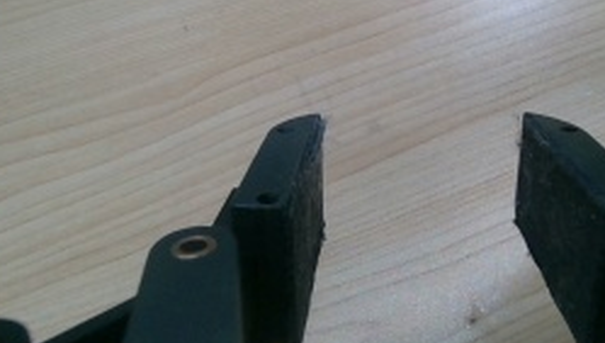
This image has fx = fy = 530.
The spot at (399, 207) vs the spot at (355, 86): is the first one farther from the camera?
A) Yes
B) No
B)
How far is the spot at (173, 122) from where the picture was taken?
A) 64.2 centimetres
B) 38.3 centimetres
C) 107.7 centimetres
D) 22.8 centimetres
D)
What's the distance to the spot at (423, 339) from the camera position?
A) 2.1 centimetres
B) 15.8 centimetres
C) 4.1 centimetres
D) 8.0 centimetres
B)
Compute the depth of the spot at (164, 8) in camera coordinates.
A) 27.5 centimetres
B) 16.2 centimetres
A)
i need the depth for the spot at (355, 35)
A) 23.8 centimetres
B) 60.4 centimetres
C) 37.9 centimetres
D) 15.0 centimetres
A)
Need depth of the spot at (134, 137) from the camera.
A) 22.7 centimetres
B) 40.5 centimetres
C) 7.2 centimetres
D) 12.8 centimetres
A)
